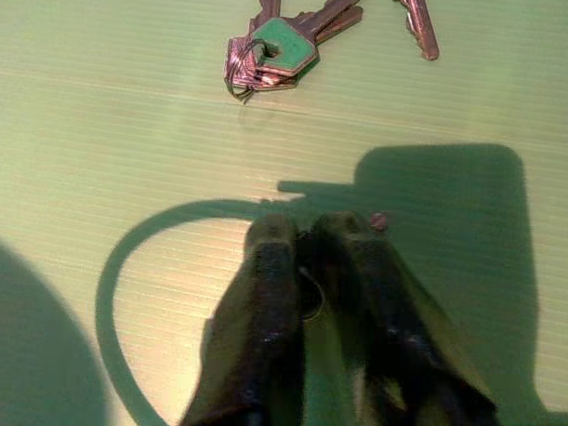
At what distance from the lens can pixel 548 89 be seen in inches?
4.45

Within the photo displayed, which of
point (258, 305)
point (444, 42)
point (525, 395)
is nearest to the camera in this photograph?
point (258, 305)

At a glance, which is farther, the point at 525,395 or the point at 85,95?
the point at 85,95

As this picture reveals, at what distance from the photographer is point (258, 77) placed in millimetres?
120

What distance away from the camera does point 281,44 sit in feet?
0.395

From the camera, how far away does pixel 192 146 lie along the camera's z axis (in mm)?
121

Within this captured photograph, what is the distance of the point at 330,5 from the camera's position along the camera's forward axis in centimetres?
12.4

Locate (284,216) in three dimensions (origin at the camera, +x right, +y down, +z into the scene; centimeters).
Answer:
(0.0, 0.1, 11.2)

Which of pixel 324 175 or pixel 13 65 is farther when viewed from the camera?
pixel 13 65

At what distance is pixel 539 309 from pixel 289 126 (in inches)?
3.43

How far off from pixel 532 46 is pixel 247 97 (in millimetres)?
90

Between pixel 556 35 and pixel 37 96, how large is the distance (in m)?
0.174

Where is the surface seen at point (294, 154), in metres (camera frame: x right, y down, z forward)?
(0.003, -0.018, 0.116)

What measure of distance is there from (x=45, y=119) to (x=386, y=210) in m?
0.119

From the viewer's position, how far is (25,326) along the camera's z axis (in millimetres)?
115

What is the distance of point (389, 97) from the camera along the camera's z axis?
117mm

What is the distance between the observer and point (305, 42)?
12.0 centimetres

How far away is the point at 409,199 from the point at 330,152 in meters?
0.027

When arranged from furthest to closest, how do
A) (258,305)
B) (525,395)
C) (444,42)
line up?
(444,42)
(525,395)
(258,305)

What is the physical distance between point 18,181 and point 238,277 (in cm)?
9.2

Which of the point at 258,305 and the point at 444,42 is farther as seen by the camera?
the point at 444,42

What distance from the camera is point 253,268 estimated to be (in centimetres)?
8.1

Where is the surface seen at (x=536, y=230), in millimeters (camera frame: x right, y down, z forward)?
(70, 5, 105)
